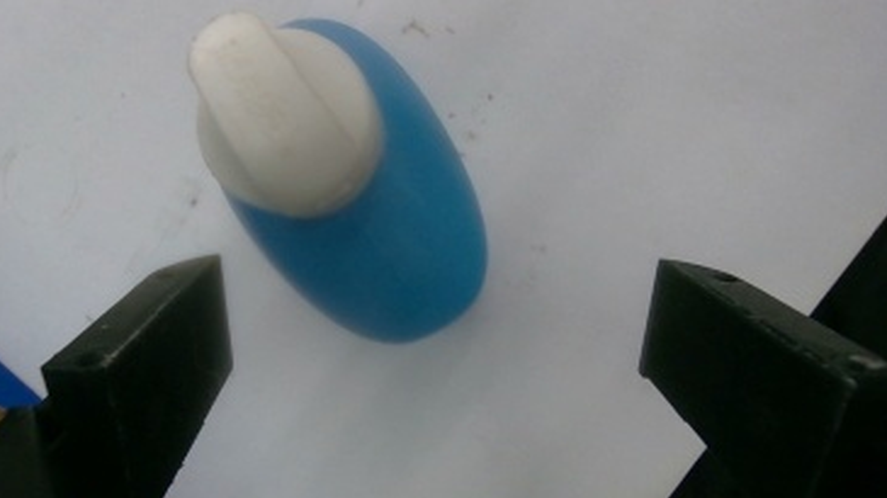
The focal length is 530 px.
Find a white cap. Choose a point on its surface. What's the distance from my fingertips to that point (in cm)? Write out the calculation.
Where the fingertips would meet: at (429, 302), depth ≈ 11.4 cm
White cap: at (283, 110), depth ≈ 8.6 cm
Forward = object depth − fingertip depth = 8.6 − 11.4 = -2.8 cm
Right of the fingertips ≈ -2.6 cm
Down from the fingertips ≈ -3.3 cm
Total distance = √(forward² + right² + down²) = √((-2.8)² + (-2.6)² + (-3.3)²) = 5.0 cm
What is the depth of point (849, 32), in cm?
24.7
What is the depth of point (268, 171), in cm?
8.9
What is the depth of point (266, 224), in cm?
10.6
